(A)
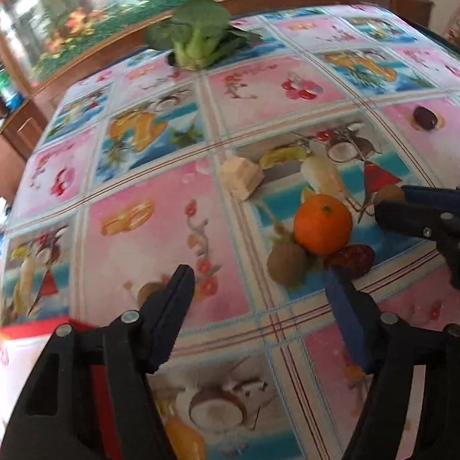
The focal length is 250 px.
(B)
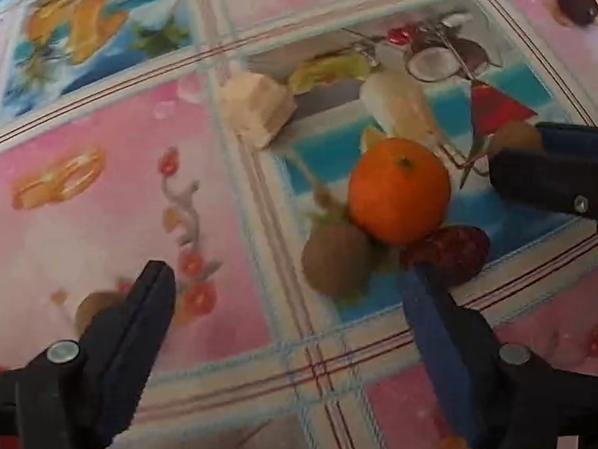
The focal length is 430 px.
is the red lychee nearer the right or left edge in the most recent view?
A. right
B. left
A. right
